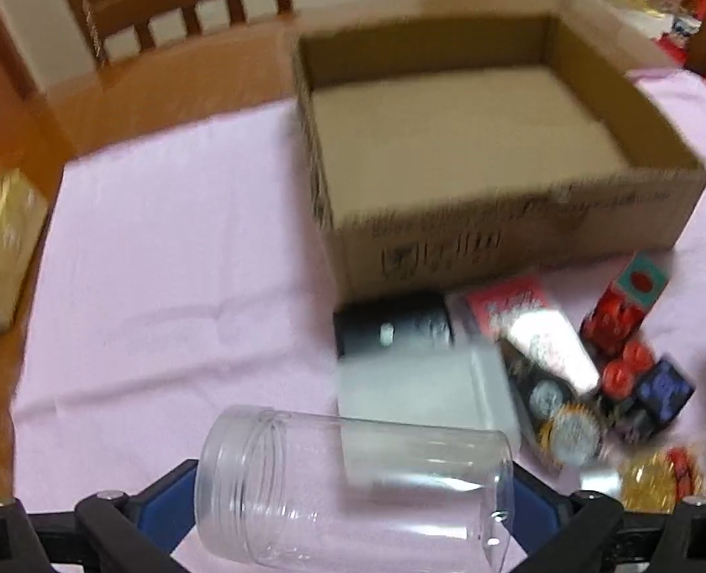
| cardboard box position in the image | (x=516, y=236) |
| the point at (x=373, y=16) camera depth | 57cm |
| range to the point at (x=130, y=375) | 30cm |
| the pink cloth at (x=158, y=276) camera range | 34cm |
